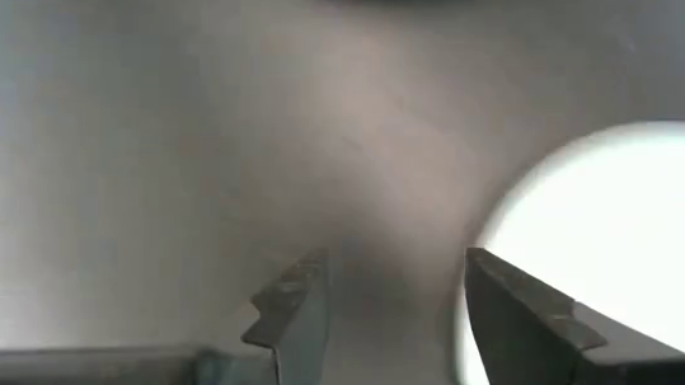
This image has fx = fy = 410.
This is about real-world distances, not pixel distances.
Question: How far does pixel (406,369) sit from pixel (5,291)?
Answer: Roughly 19.0 centimetres

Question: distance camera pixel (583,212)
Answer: Roughly 18.4 centimetres

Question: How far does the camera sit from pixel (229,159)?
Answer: Roughly 20.1 centimetres

